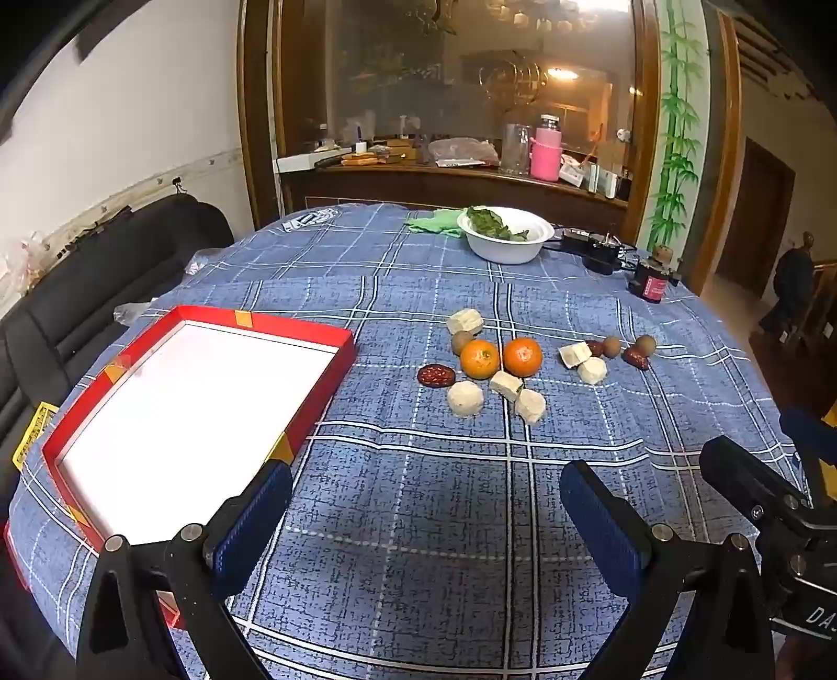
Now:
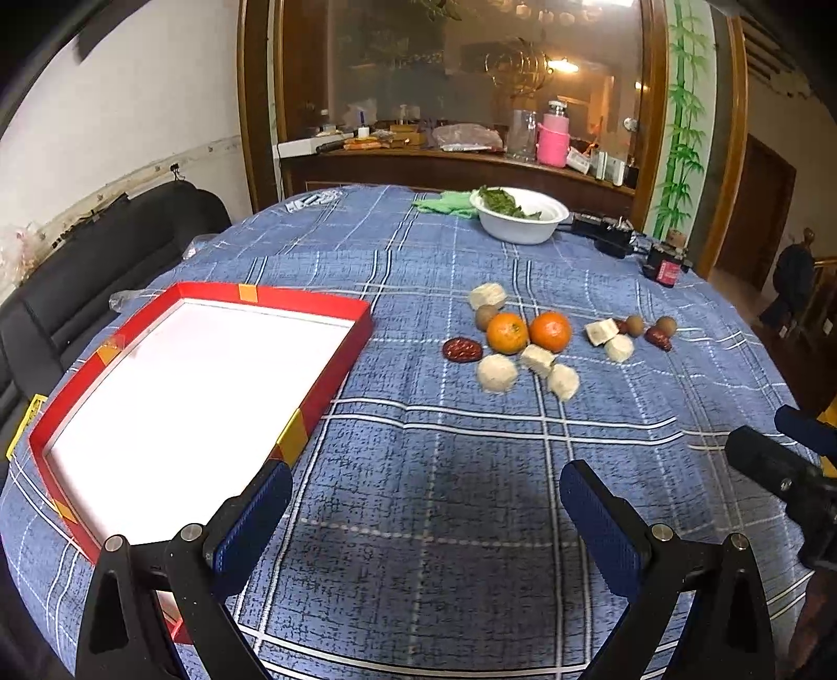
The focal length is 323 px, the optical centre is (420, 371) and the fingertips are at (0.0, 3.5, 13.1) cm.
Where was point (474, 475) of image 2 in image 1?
[437, 493]
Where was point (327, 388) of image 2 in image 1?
[311, 411]
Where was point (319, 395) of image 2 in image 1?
[304, 418]
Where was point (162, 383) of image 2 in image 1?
[166, 402]
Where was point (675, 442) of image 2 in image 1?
[640, 463]
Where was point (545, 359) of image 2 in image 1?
[513, 385]
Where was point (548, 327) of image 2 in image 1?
[519, 353]
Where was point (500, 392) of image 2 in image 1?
[468, 416]
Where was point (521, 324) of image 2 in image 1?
[494, 349]
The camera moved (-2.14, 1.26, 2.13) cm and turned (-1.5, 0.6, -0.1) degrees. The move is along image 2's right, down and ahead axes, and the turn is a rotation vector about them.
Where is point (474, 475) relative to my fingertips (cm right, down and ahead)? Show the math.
In image 1: (437, 493)
Lens distortion: small
With the camera's turn undone = (437, 493) rotated by (1.5, -0.6, 0.1) degrees = (433, 483)
Disparity in x = 433 - 474 = -41 px
Pixels from centre = 433 - 420 = 13 px
Depth = (focal length × move right - pixels from centre × move ahead) / disparity = (323 × (-2.14) - 13 × 2.13) / (-41) = (-691.22 - 27.69) / (-41) = -718.91 / (-41) = 17.5 cm
Right of the camera ≈ 3.0 cm
Down from the camera ≈ 5.9 cm
From the fingertips = (right, down, depth) - fingertips = (3.0, 5.9, 17.5) - (0.0, 3.5, 13.1) = (3.0, 2.4, 4.4) cm
Is that point where the fingertips would close? no
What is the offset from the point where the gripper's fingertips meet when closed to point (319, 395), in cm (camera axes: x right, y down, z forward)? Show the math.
In image 1: (304, 418)
Lens distortion: too large to triangulate
Depth by eye ≈ 19.1 cm
Right of the camera ≈ -6.2 cm
Down from the camera ≈ 1.4 cm
From the fingertips = (right, down, depth) - fingertips = (-6.2, 1.4, 19.1) - (0.0, 3.5, 13.1) = (-6.2, -2.1, 6.0) cm
Is that point where the fingertips would close? no
